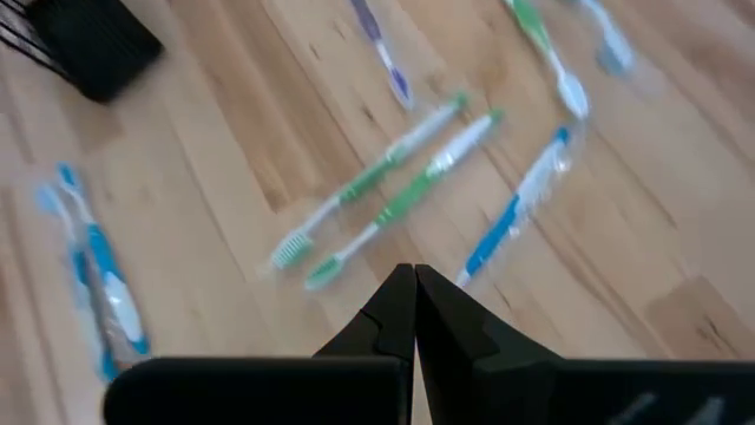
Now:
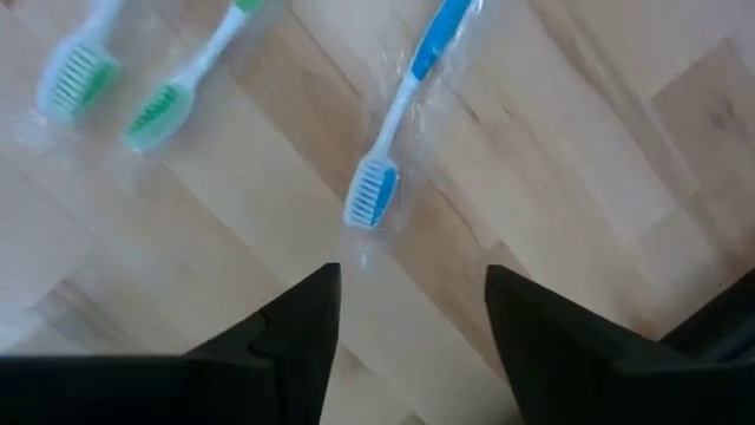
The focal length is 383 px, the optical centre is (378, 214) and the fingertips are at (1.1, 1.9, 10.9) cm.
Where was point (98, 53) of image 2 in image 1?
[306, 238]
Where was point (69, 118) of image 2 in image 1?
[282, 268]
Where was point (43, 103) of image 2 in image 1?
[273, 259]
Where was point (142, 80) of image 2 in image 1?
[322, 252]
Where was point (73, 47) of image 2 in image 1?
[295, 235]
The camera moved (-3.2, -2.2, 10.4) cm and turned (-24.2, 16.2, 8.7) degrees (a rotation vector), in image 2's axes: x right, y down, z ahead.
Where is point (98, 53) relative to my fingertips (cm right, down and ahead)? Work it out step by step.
In image 1: (306, 238)
Lens distortion: small
Corrected for the turn = (306, 238) rotated by (24.2, -16.2, -8.7) degrees = (166, 85)
Disparity in x = 166 − 98 = 68 px
Pixels from centre = 166 − 378 = -212 px
Depth = (focal length × move right − pixels from centre × move ahead) / disparity = (383 × (-3.2) − (-212) × 10.4) / 68 = (-1225.6 − (-2204.8)) / 68 = 979.2 / 68 = 14.4 cm
Right of the camera ≈ -10.7 cm
Down from the camera ≈ -6.1 cm
Offset = (right, down, depth) − fingertips = (-10.7, -6.1, 14.4) − (1.1, 1.9, 10.9) = (-11.8, -8.0, 3.5) cm
Between the fingers? no
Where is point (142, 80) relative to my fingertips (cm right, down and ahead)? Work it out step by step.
In image 1: (322, 252)
Lens distortion: small
Corrected for the turn = (322, 252) rotated by (24.2, -16.2, -8.7) degrees = (191, 100)
Disparity in x = 191 − 142 = 49 px
Pixels from centre = 191 − 378 = -187 px
Depth = (focal length × move right − pixels from centre × move ahead) / disparity = (383 × (-3.2) − (-187) × 10.4) / 49 = (-1225.6 − (-1944.8)) / 49 = 719.2 / 49 = 14.7 cm
Right of the camera ≈ -9.2 cm
Down from the camera ≈ -5.2 cm
Offset = (right, down, depth) − fingertips = (-9.2, -5.2, 14.7) − (1.1, 1.9, 10.9) = (-10.3, -7.1, 3.8) cm
Between the fingers? no
